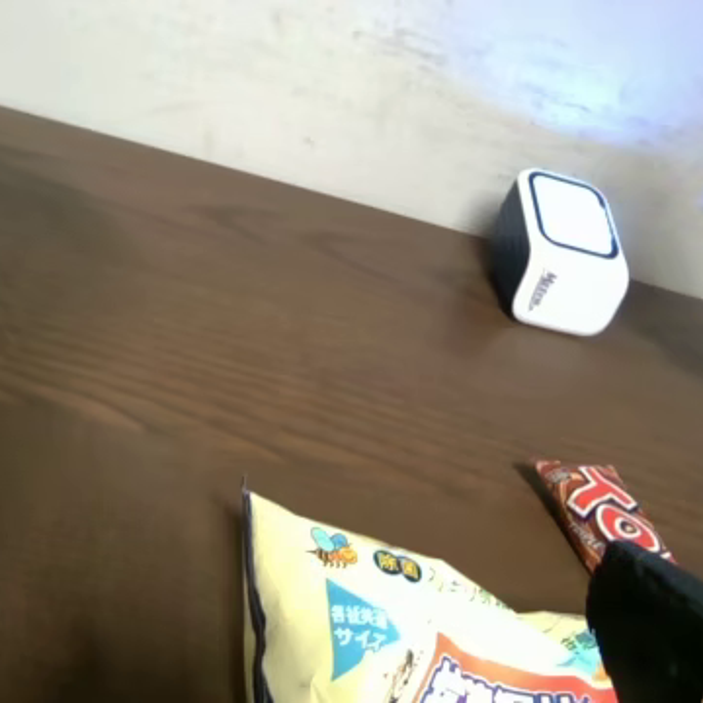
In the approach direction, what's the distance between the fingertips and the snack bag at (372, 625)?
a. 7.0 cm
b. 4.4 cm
a
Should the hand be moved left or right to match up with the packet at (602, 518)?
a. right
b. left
a
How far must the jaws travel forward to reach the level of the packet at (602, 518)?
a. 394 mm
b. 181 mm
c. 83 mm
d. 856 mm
b
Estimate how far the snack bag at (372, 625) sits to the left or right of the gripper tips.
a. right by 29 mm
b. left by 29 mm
a
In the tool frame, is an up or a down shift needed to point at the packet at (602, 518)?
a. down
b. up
a
